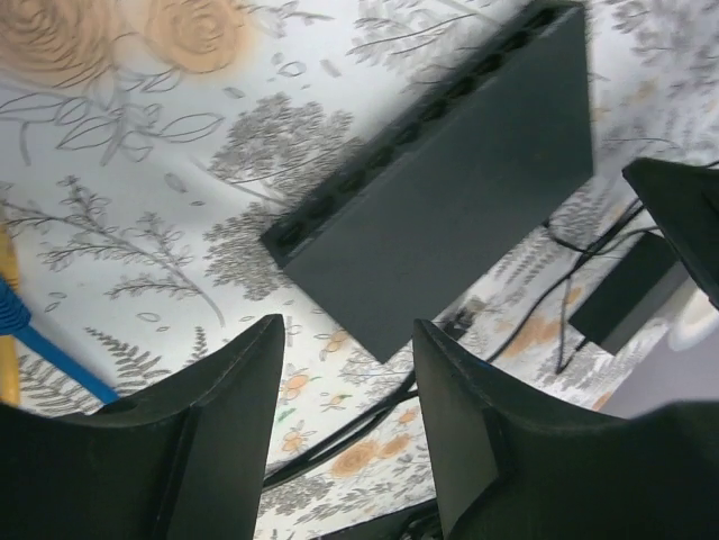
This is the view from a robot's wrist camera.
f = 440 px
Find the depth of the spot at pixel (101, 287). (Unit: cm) 16.2 cm.
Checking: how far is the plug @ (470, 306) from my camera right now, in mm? 300 mm.
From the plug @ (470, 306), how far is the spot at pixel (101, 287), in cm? 22.3 cm.
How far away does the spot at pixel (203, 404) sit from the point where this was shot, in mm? 74 mm.
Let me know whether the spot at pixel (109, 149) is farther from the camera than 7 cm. Yes.
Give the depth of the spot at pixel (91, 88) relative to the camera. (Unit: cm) 12.7 cm.
